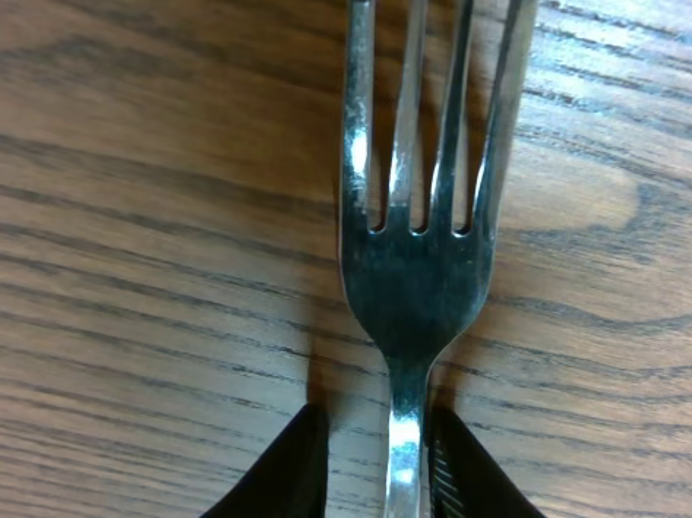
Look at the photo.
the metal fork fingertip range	3.7 cm
